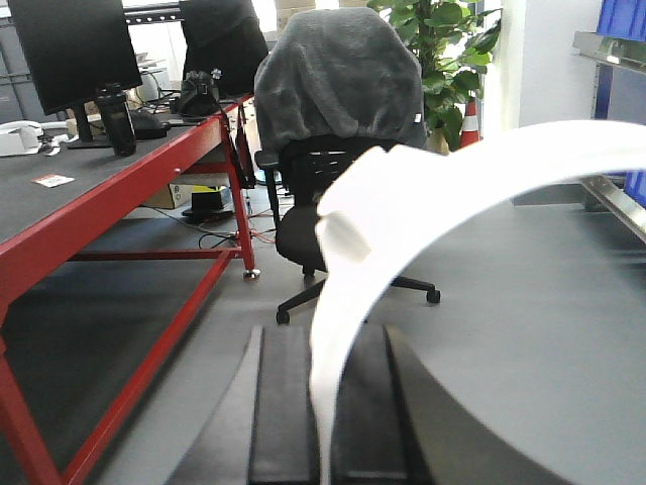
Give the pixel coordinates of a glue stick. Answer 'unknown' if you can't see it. unknown
